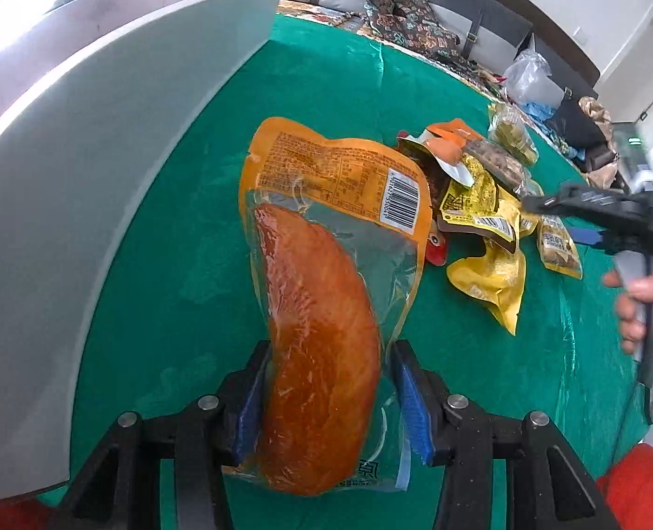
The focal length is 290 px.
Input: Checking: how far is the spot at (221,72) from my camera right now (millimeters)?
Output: 198 millimeters or so.
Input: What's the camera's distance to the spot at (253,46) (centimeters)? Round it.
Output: It's 25 centimeters away.
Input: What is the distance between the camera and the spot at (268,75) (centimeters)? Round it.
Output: 24 centimeters from the camera.
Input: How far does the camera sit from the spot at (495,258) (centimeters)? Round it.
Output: That's 18 centimeters.
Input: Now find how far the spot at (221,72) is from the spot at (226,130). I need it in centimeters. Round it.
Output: It comes to 7 centimeters.
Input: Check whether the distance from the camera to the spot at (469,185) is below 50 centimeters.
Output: Yes
